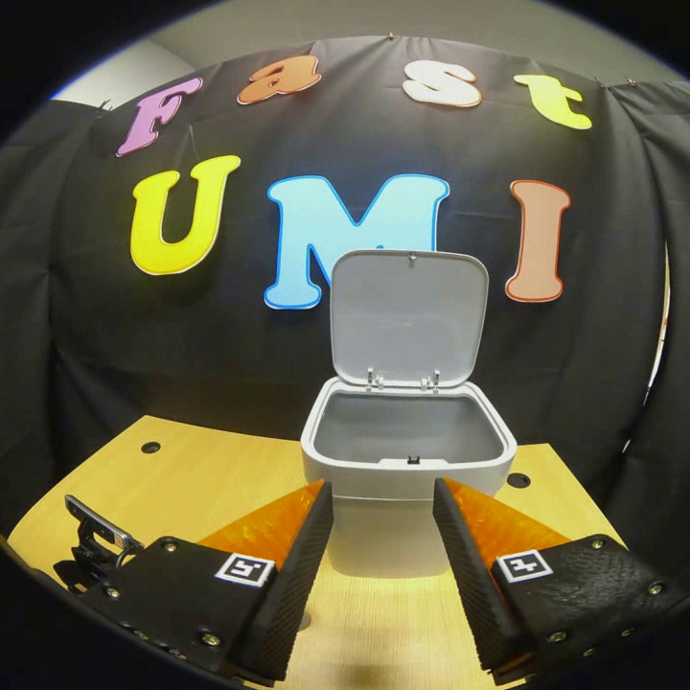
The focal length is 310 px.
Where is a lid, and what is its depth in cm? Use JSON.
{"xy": [409, 295], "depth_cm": 35.1}
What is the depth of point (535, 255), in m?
0.53
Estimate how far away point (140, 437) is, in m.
0.56
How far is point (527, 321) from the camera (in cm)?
57.0
